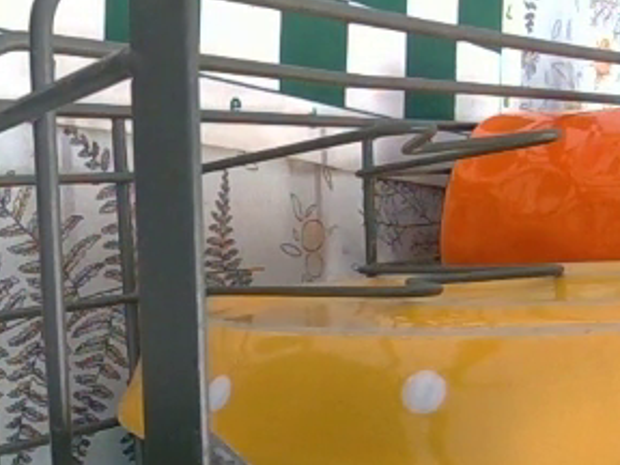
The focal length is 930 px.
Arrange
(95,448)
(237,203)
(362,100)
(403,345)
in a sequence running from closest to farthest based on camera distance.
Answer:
(403,345) → (95,448) → (237,203) → (362,100)

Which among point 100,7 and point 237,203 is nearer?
point 100,7

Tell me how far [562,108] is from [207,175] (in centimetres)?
24.5

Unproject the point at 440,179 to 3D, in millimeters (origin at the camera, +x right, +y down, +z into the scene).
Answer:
(47, -19, 380)

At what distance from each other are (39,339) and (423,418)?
0.388 ft

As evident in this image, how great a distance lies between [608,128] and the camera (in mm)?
331

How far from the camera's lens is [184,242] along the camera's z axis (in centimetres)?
11.5

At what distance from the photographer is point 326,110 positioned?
1.079ft

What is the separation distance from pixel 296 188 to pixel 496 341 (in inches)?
6.86

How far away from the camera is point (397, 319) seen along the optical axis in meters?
0.17

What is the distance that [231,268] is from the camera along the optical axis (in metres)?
0.29

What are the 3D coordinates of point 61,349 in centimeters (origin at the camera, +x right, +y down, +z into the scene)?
(-4.5, 2.1, 16.2)

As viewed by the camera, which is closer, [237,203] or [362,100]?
[237,203]

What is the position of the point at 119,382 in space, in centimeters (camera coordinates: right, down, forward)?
(-5.2, 4.1, 25.0)

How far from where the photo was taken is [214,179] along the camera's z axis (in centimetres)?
28.4

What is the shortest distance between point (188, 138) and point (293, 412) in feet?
0.19

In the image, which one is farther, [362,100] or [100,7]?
[362,100]

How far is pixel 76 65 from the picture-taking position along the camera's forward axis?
0.24 metres

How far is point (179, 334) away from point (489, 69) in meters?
0.33

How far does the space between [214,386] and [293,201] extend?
156mm

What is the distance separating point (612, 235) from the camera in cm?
31.7

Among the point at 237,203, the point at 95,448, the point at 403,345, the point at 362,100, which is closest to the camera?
the point at 403,345

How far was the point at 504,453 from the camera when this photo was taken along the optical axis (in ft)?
0.46
